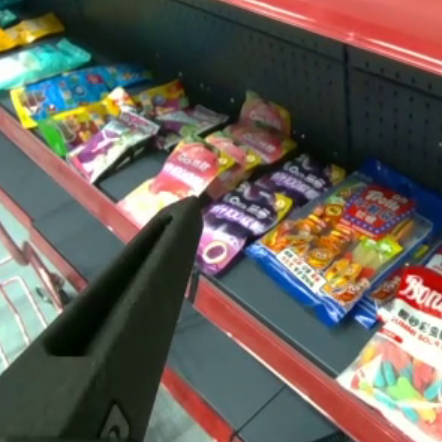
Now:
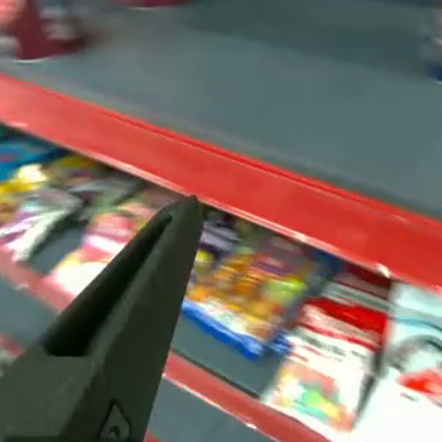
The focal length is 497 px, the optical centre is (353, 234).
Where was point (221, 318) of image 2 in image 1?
[298, 272]
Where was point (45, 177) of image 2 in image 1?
[131, 102]
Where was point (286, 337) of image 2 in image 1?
[375, 308]
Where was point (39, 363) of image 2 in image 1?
on the gripper
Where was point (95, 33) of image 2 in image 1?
out of view
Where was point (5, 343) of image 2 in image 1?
[70, 276]
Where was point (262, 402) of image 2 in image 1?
[337, 380]
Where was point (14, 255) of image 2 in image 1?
[90, 177]
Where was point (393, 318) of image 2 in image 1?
out of view
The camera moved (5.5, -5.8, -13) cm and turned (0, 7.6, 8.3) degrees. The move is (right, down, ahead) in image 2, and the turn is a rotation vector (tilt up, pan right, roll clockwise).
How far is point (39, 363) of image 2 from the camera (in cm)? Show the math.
In image 1: it moves with the camera, so can't triangulate
Estimated depth ≈ 7.7 cm
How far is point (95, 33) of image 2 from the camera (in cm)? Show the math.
In image 1: out of view, so can't triangulate
Estimated depth ≈ 47.7 cm
